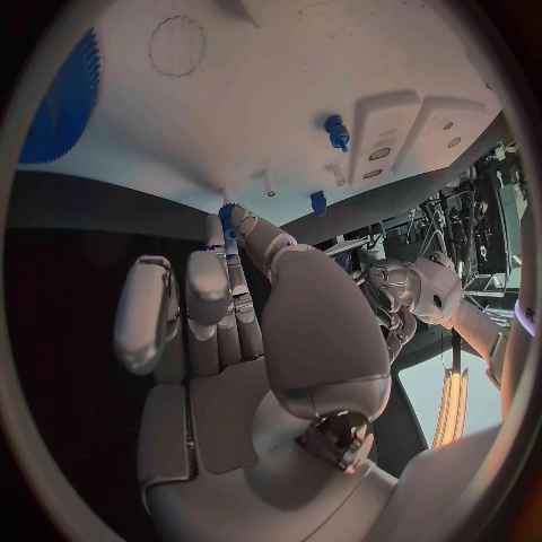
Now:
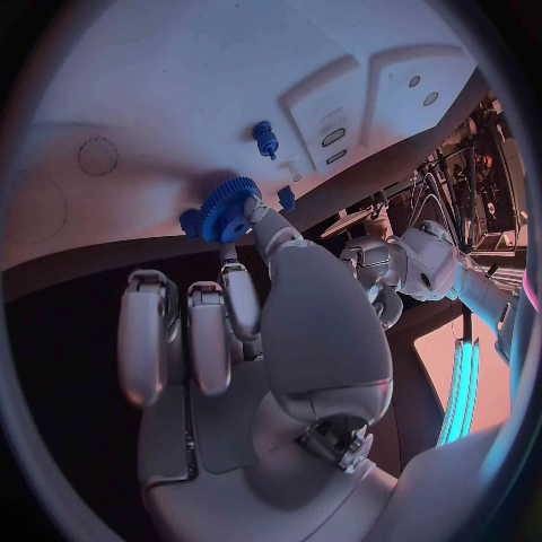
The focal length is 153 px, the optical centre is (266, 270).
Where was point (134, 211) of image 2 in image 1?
[174, 155]
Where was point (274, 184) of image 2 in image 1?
[312, 185]
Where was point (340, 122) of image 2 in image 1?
[390, 142]
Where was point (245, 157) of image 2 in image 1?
[307, 144]
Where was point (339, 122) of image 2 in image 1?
[389, 142]
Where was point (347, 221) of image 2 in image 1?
[343, 247]
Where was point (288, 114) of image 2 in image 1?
[357, 119]
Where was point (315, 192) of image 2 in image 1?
[336, 207]
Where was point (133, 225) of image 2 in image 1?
[164, 174]
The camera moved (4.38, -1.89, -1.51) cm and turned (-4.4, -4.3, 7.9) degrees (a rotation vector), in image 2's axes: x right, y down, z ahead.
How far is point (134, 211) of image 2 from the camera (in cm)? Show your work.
Match in image 1: (174, 155)
Lens distortion: too large to triangulate
Estimated depth ≈ 9.1 cm
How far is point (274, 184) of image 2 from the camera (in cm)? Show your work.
Match in image 1: (312, 185)
Lens distortion: too large to triangulate
Estimated depth ≈ 16.8 cm
